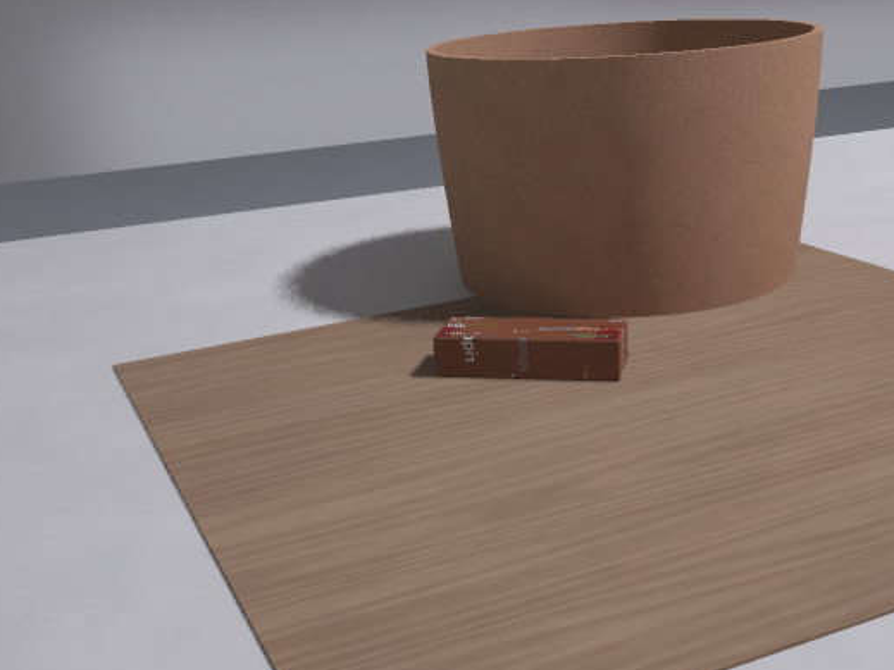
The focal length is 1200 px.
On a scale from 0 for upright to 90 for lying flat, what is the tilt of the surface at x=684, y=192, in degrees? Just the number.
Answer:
5
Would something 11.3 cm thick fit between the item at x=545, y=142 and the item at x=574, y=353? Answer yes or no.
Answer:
no
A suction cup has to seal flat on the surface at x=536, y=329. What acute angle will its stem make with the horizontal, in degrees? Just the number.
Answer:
89
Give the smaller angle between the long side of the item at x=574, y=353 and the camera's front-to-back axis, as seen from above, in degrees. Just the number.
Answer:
73
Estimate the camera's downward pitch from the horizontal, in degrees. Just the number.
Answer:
18
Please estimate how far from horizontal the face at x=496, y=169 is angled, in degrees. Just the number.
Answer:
85
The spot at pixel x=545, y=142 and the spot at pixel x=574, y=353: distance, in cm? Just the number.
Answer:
11.5
